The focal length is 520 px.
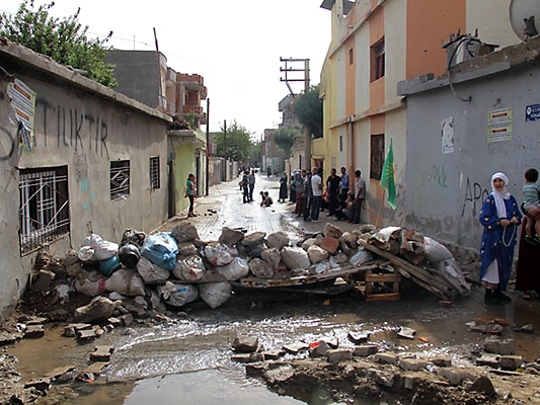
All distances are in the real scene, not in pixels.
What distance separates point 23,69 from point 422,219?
25.6ft

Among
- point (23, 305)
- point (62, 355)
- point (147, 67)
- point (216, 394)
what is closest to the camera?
point (216, 394)

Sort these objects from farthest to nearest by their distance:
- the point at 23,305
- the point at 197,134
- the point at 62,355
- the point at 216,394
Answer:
the point at 197,134, the point at 23,305, the point at 62,355, the point at 216,394

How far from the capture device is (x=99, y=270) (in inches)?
269

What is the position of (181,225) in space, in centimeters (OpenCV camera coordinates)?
(-125, 32, 741)

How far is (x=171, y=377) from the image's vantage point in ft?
15.4

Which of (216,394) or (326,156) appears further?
(326,156)

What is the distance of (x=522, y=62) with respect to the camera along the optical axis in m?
6.99

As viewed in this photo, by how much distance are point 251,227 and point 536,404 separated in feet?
41.0

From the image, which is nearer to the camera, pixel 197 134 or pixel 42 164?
pixel 42 164

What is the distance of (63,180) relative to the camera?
7.81 m

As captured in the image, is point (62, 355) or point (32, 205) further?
point (32, 205)

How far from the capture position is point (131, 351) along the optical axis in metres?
5.29

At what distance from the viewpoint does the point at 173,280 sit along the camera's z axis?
677 cm

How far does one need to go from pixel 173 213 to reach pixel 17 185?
13561 millimetres

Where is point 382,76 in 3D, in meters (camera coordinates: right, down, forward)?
(3.25, -3.65, 15.04)

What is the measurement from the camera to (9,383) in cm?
453

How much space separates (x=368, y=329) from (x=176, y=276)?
8.28 ft

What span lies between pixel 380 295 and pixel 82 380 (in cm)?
388

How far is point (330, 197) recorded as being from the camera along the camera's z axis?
17.8 m

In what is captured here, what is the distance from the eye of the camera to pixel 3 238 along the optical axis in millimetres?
5812

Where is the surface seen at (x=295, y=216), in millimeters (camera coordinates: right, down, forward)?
(941, 508, 19327)

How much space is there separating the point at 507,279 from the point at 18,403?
218 inches
